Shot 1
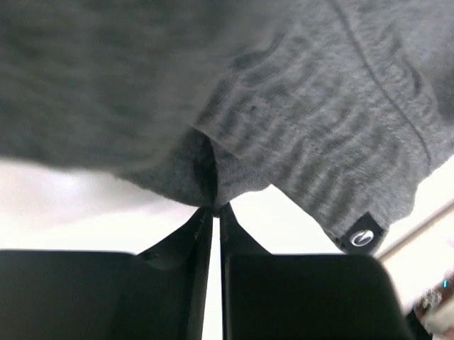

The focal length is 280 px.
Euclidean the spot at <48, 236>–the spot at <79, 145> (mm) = 52
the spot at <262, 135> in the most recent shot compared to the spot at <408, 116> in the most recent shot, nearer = spot at <262, 135> in the most recent shot
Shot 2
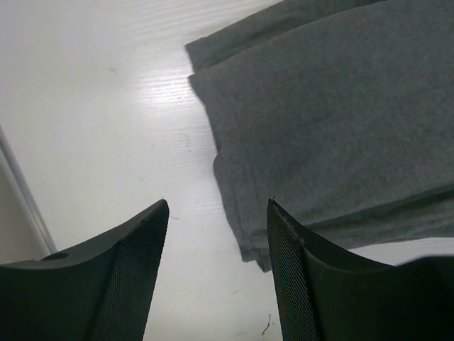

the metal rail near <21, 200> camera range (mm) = 347
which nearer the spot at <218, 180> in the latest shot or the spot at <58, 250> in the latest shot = spot at <218, 180> in the latest shot
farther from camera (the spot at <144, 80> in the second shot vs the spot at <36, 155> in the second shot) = spot at <36, 155> in the second shot
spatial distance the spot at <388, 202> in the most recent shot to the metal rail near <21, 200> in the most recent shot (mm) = 418
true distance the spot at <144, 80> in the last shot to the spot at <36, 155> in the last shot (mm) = 163
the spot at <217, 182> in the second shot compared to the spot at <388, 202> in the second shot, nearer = spot at <388, 202> in the second shot
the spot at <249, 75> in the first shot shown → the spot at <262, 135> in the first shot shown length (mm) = 29
